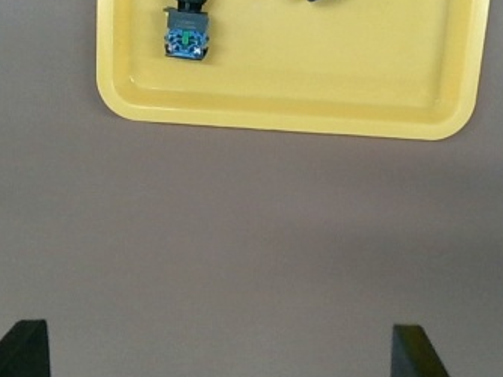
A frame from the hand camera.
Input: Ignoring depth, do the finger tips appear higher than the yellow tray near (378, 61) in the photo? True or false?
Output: False.
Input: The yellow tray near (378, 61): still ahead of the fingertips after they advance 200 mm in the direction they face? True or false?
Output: True.
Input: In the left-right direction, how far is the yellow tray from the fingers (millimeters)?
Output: Right 119 mm.
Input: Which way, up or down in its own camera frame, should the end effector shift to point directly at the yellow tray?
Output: Up.
